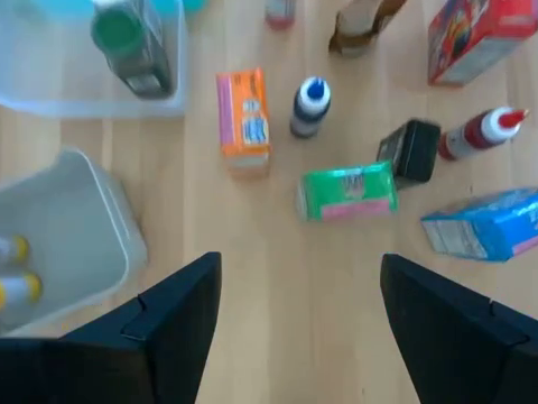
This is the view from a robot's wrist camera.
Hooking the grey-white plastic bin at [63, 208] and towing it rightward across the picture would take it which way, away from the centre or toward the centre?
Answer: toward the centre
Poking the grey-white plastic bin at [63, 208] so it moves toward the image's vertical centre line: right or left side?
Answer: left
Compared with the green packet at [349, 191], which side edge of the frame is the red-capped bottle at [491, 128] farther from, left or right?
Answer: left
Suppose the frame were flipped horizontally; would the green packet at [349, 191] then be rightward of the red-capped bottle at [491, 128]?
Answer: yes
